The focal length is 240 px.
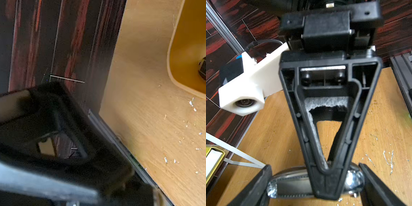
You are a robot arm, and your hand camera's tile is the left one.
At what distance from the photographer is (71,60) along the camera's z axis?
2.536ft

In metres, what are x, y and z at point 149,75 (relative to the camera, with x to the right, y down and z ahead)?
(0.103, -0.051, 0.538)

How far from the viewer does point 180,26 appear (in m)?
0.382

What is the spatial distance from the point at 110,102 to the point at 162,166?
28.3 centimetres

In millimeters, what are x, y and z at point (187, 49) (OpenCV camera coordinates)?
(134, -76, 393)

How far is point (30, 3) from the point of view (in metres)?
0.688

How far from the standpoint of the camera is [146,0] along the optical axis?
59.7cm

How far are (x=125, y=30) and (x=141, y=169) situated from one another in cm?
35.0

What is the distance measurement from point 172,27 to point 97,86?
378mm

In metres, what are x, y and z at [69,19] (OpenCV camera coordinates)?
(-0.095, -0.215, 0.735)

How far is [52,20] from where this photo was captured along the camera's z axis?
72.0cm

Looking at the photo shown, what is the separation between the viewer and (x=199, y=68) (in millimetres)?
391

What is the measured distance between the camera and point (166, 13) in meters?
0.520

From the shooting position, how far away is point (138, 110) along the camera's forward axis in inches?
21.99

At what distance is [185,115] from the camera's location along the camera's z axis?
1.385 ft
